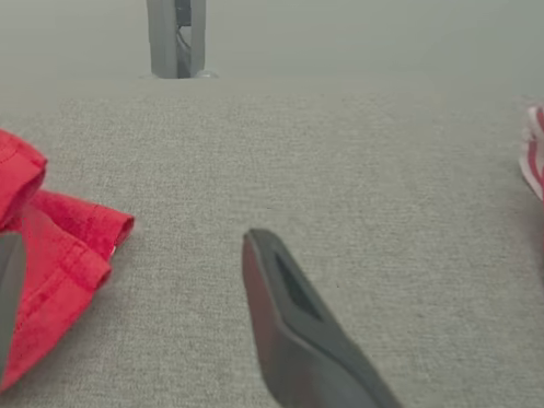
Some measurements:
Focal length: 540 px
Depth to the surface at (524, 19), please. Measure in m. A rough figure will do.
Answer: 0.70
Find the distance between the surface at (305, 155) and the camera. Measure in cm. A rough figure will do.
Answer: 30
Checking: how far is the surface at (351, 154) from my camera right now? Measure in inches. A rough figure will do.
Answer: 12
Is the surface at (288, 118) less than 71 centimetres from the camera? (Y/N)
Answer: Y
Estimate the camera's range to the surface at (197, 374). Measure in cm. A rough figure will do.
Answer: 18
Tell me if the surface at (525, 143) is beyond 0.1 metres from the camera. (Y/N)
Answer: Y
